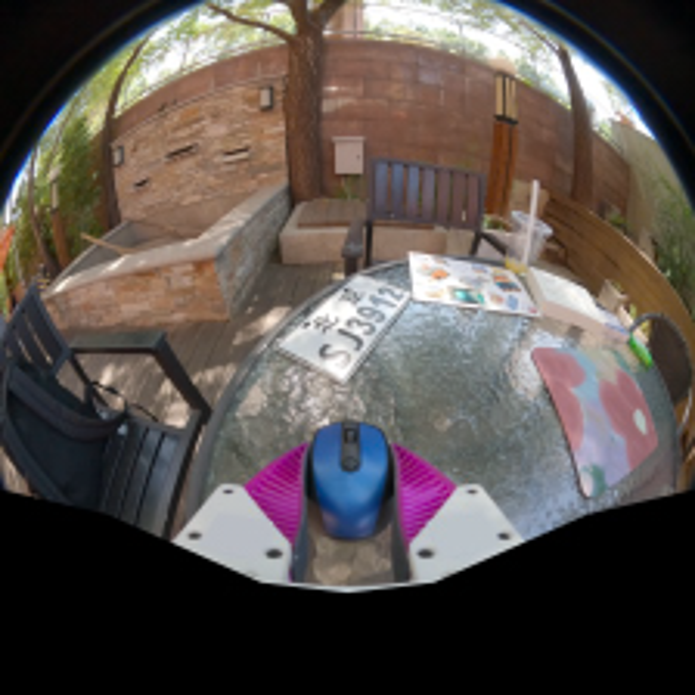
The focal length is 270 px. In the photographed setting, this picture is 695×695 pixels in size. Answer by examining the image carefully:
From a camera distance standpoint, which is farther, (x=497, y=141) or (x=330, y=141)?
(x=330, y=141)

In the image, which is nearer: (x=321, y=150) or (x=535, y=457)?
(x=535, y=457)

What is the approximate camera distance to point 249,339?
1.378m

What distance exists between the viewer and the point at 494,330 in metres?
0.310

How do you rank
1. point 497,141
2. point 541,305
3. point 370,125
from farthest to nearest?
point 370,125
point 497,141
point 541,305

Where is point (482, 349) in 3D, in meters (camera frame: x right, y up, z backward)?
(0.154, -0.003, -0.285)

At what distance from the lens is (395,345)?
0.944 ft

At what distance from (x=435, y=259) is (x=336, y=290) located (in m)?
0.202

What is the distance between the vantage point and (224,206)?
2615 mm

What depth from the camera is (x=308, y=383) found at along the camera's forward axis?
251 millimetres

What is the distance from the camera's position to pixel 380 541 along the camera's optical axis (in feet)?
0.491

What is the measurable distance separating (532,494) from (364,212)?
229.2cm

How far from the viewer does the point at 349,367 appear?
10.33 inches

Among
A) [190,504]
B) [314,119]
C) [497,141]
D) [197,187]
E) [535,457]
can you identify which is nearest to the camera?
[190,504]

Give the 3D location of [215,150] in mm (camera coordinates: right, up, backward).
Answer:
(-1469, 2178, -2122)

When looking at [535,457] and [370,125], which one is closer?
[535,457]

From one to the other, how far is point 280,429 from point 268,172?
303.4cm

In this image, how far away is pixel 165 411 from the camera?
1.050 meters

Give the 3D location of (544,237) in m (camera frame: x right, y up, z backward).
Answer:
(0.357, 0.199, -0.364)

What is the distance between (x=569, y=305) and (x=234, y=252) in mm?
1587

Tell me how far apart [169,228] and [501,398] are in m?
3.836

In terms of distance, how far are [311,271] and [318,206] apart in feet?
2.799

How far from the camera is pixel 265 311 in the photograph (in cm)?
155.6
